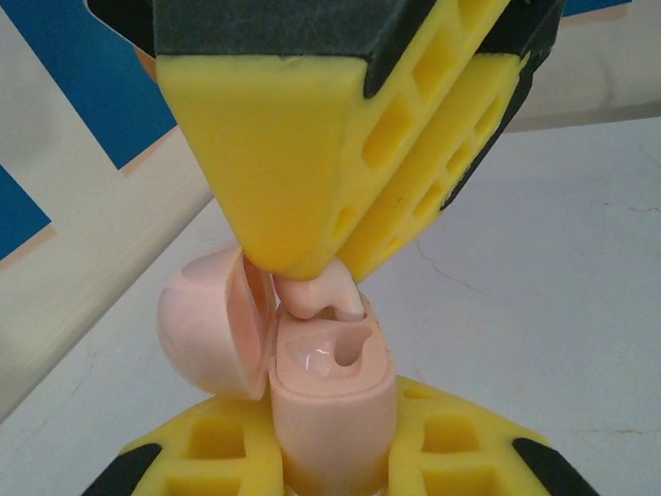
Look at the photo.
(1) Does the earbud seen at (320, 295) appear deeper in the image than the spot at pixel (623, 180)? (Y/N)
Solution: N
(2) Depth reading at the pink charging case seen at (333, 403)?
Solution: The camera is 5.7 centimeters from the pink charging case seen at (333, 403).
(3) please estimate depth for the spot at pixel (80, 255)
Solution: Roughly 56.2 centimeters from the viewpoint.
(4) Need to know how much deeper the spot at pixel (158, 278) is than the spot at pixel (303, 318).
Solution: By about 50.8 centimeters.
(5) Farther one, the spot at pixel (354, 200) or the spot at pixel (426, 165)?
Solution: It would be the spot at pixel (426, 165).
